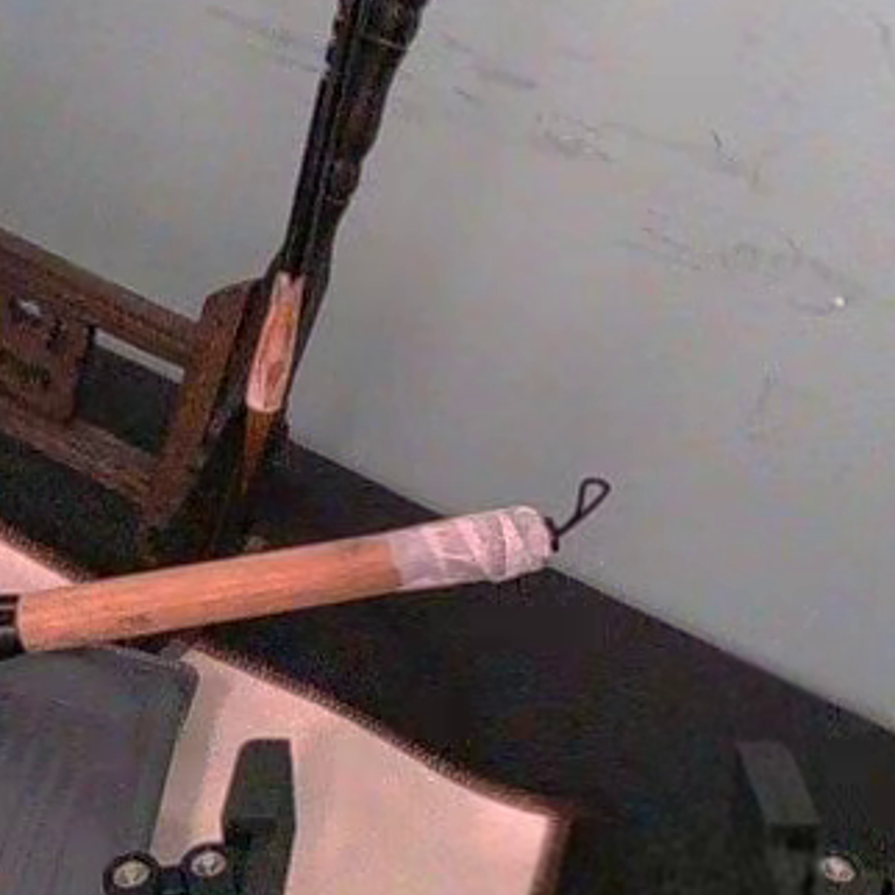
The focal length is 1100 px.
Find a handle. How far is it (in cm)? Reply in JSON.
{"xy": [490, 546], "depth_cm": 23.3}
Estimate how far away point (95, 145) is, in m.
0.47
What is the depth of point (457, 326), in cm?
45.5
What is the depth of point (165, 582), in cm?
23.7
